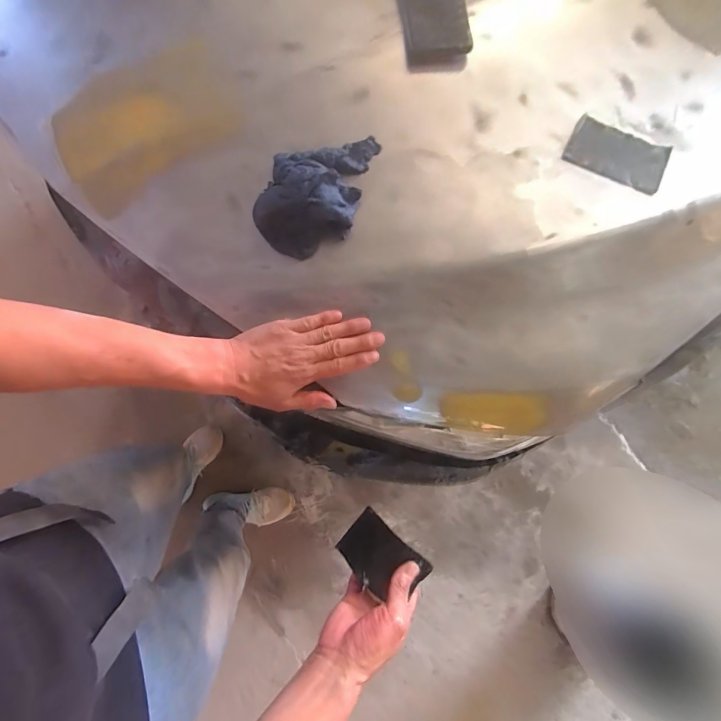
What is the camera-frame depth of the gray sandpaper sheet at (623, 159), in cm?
46.9
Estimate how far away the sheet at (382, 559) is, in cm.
48.1
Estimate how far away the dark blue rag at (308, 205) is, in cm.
44.3
